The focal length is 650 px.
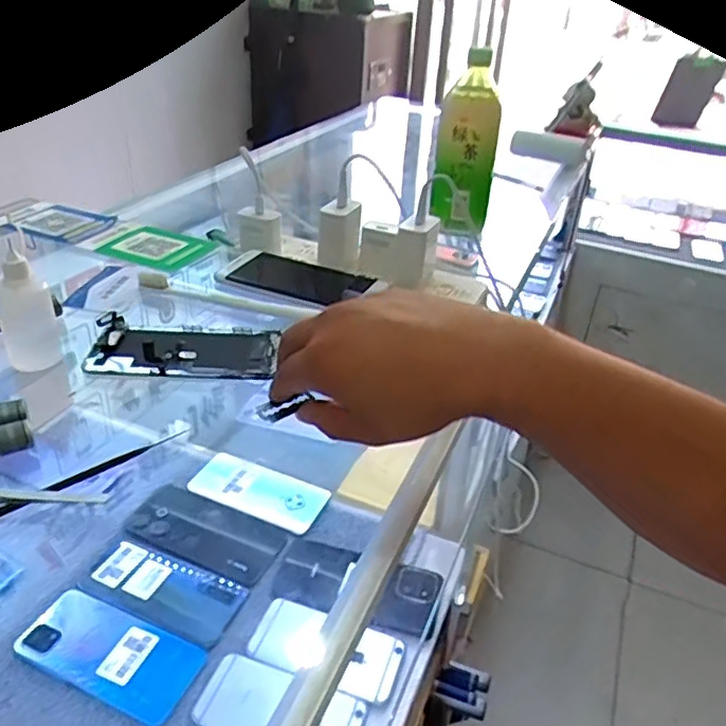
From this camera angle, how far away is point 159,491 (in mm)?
731

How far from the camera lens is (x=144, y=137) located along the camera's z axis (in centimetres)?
193.4

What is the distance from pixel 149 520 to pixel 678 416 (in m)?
0.55

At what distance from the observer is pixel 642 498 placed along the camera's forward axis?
378 mm

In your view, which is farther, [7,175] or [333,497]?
[7,175]

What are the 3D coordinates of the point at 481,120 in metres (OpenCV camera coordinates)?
(0.132, -0.272, 0.725)

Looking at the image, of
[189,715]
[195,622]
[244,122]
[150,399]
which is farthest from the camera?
[244,122]

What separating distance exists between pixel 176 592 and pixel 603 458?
0.44m

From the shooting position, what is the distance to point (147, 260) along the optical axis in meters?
0.62

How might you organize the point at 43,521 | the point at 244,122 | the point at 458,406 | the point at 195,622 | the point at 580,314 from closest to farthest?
the point at 458,406 < the point at 195,622 < the point at 43,521 < the point at 580,314 < the point at 244,122

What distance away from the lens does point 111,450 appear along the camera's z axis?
0.81 metres

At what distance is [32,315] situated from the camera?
44.1 cm

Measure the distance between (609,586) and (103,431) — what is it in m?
0.95

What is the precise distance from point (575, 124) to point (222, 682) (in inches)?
42.75

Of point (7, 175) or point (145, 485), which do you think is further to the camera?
point (7, 175)

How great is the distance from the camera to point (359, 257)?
64.1 cm

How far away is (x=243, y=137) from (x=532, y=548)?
73.12 inches

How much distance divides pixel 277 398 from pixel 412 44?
2442 millimetres

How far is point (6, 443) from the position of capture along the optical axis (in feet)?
1.23

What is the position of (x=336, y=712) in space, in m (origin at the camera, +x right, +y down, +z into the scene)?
(-0.022, 0.289, 0.535)

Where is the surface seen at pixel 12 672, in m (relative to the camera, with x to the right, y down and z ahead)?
(-0.299, 0.264, 0.551)

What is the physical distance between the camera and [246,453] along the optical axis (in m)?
0.81

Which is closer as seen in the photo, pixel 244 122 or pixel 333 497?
pixel 333 497
